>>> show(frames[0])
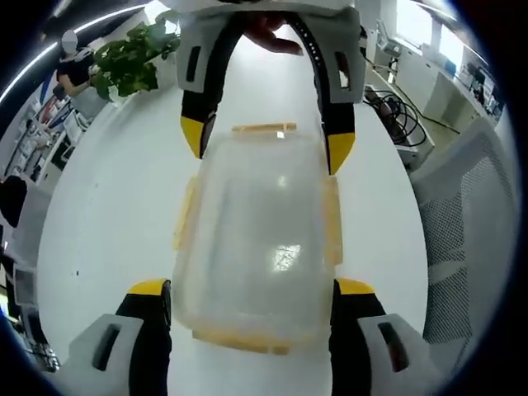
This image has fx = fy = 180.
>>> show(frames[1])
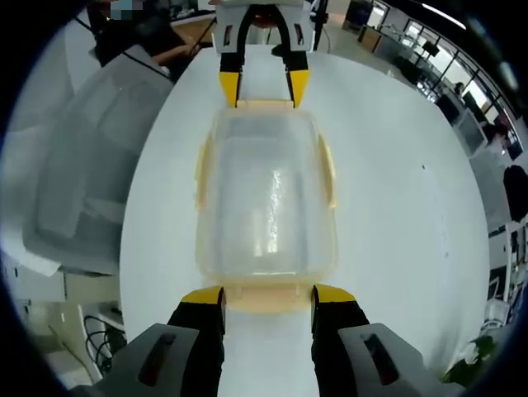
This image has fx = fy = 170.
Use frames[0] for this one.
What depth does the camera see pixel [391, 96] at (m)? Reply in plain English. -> I'd say 0.342 m.
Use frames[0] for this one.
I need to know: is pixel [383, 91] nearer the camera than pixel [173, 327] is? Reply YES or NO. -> NO
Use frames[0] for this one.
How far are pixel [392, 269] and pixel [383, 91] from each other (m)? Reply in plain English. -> 0.539 m or so.
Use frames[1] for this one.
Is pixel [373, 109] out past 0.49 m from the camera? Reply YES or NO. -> NO
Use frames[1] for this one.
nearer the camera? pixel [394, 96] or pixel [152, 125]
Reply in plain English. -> Closer: pixel [152, 125]
